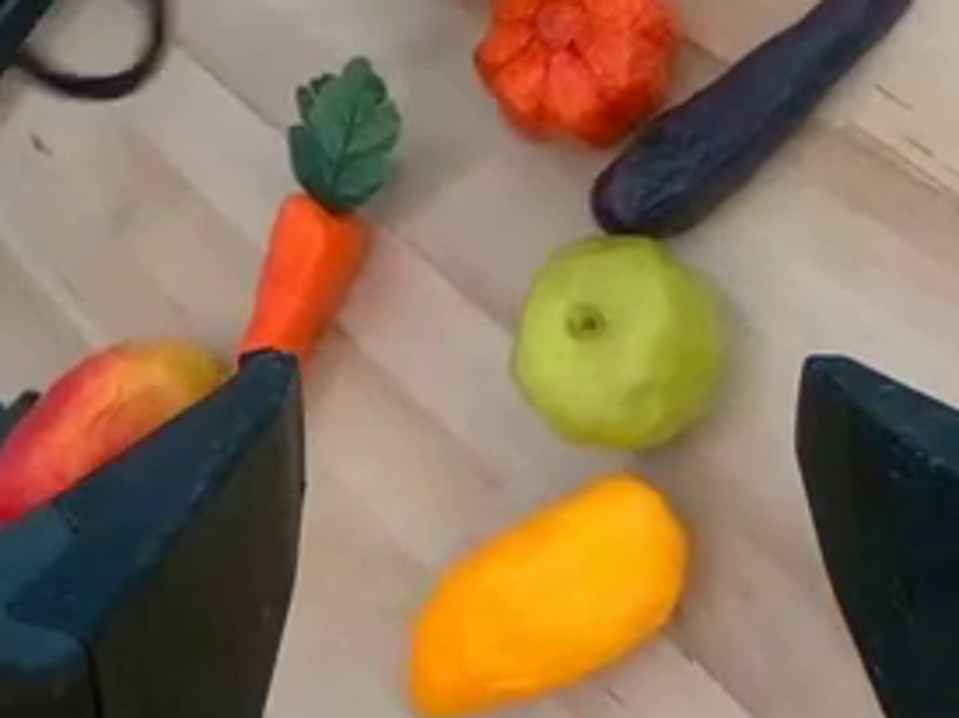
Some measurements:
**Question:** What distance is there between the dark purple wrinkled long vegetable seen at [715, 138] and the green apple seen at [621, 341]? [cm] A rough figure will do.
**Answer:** roughly 9 cm

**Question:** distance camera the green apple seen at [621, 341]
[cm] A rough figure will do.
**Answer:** roughly 38 cm

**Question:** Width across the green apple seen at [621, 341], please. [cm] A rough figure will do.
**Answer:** roughly 7 cm

